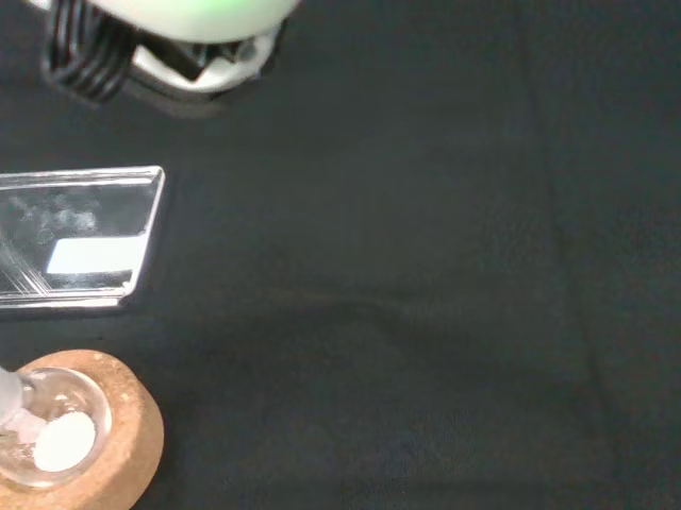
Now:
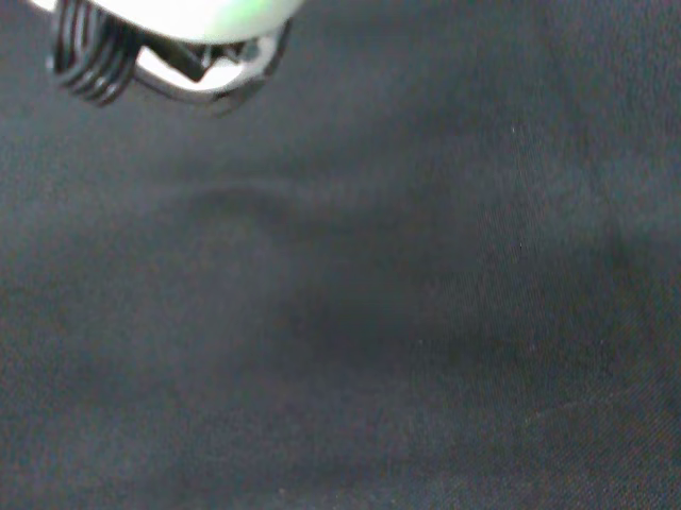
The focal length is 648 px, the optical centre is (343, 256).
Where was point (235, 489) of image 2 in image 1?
[375, 486]
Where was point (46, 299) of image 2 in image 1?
[237, 354]
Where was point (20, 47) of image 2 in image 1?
[196, 167]
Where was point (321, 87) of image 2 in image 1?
[419, 237]
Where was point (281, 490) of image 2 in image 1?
[404, 489]
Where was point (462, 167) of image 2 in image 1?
[511, 306]
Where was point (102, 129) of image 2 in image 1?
[266, 240]
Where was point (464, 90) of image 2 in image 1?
[512, 256]
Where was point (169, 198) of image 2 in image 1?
[318, 297]
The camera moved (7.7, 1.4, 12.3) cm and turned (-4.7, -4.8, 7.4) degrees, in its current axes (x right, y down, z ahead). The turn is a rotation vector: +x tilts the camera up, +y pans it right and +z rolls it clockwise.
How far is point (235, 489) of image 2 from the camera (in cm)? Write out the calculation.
Same point in image 1: (375, 486)
Lens distortion: small
Without the rotation = (375, 486) rotated by (4.7, 4.8, -7.4) degrees = (454, 420)
Shift in x = 454 - 235 = 219 px
Pixels from centre = 454 - 343 = 111 px
Depth = (focal length * move right - pixels from centre * move ahead) / shift = (648 * 7.7 - 111 * 12.3) / 219 = (4989.6 - 1365.3) / 219 = 3624.3 / 219 = 16.5 cm
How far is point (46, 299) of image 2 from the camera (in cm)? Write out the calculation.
Same point in image 1: (237, 354)
Lens distortion: small
Without the rotation = (237, 354) rotated by (4.7, 4.8, -7.4) degrees = (303, 309)
Shift in x = 303 - 46 = 257 px
Pixels from centre = 303 - 343 = -40 px
Depth = (focal length * move right - pixels from centre * move ahead) / shift = (648 * 7.7 - (-40) * 12.3) / 257 = (4989.6 - (-492)) / 257 = 5481.6 / 257 = 21.3 cm
